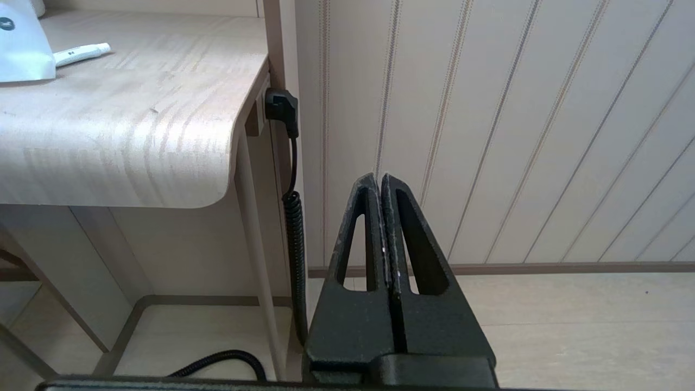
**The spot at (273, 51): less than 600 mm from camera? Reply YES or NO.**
YES.

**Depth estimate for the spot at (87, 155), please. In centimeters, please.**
I'd estimate 24.8 cm.

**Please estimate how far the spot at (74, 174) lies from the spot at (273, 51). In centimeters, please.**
About 22.1 cm, straight-line.

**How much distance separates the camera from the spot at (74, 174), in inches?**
The camera is 9.8 in from the spot at (74, 174).

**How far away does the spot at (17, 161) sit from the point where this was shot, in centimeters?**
Looks like 24.7 cm.

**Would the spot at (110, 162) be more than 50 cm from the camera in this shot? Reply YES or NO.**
NO.

